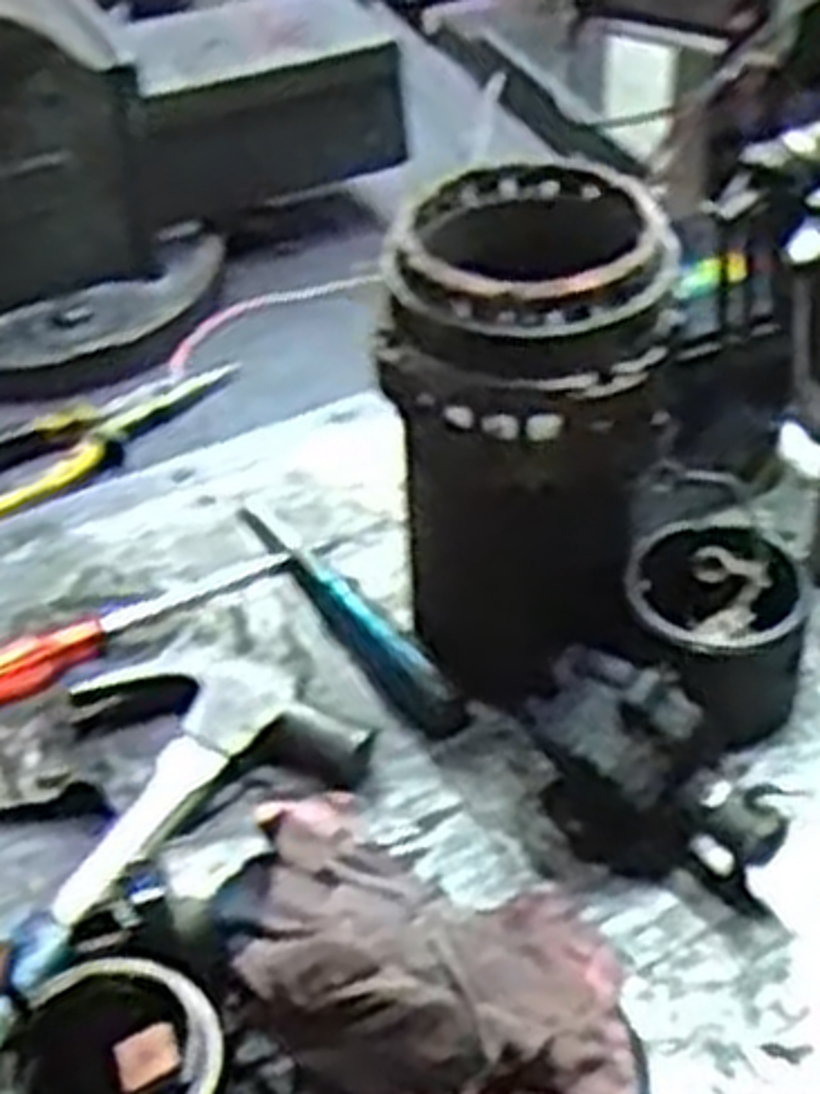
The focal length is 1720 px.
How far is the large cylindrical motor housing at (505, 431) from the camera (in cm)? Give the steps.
Edge pixels: (551, 158), (498, 707)
Actual span ≈ 25.8 cm
Span in pixels = √((551 − 498)² + (707 − 158)²) = 552 px
Depth = focal length × actual span ÷ span in pixels = 1720 × 25.8 ÷ 552 = 80.4 cm
